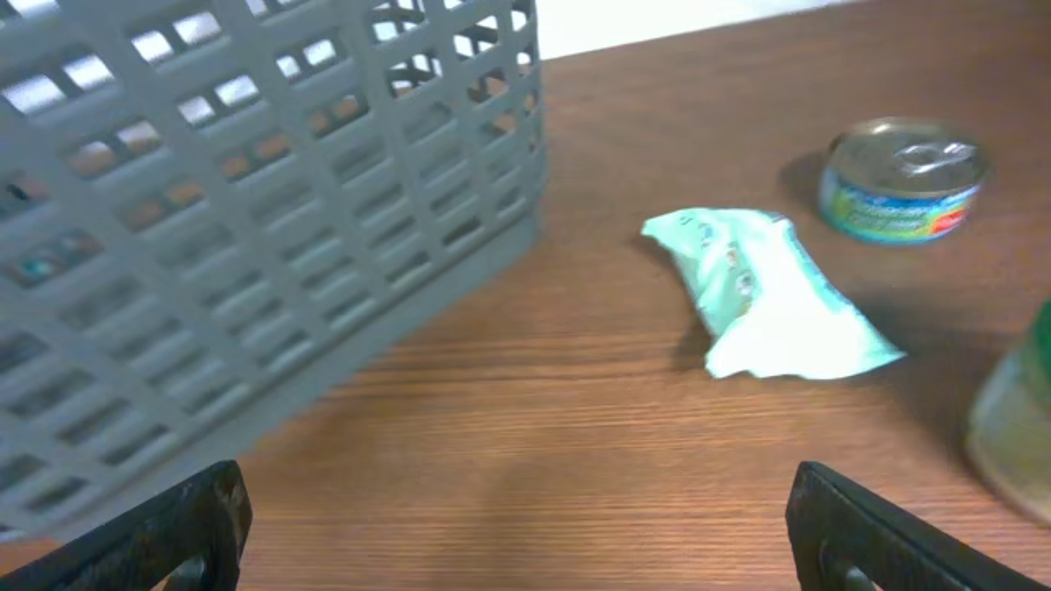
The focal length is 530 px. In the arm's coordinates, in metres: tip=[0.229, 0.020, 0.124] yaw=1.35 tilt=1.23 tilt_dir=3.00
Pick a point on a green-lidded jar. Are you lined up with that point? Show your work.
Green-lidded jar: at (1009, 429)
Spot straight below the gripper: below the picture
Gap right in the picture ≈ 0.150 m
Gap up in the picture ≈ 0.056 m
Picture right, in the arm's axes = (cos(yaw), sin(yaw)) = (cos(1.35), sin(1.35)) = (0.219, 0.976)
Picture up, in the arm's axes = (-sin(yaw), cos(yaw)) = (-0.976, 0.219)
Move = gap right · picture right + gap up · picture up = 0.150 · (0.219, 0.976) + 0.056 · (-0.976, 0.219) = (-0.022, 0.159) m
Goal = tip + move = (0.229, 0.020) + (-0.022, 0.159) = (0.207, 0.179) m
Length of the move = √((-0.022)² + 0.159²) = 0.161 m
Lined up (within 0.02 m)? 0.161 ≥ 0.02, so no
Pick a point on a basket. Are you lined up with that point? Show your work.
Basket: at (250, 224)
Spot straight below the gripper: below the picture
Gap right in the picture ≈ -0.119 m
Gap up in the picture ≈ 0.131 m
Picture right, in the arm's axes = (cos(yaw), sin(yaw)) = (cos(1.35), sin(1.35)) = (0.219, 0.976)
Picture up, in the arm's axes = (-sin(yaw), cos(yaw)) = (-0.976, 0.219)
Move = gap right · picture right + gap up · picture up = -0.119 · (0.219, 0.976) + 0.131 · (-0.976, 0.219) = (-0.154, -0.087) m
Goal = tip + move = (0.229, 0.020) + (-0.154, -0.087) = (0.075, -0.067) m
Length of the move = √((-0.154)² + (-0.087)²) = 0.177 m
Lined up (within 0.02 m)? 0.177 ≥ 0.02, so no
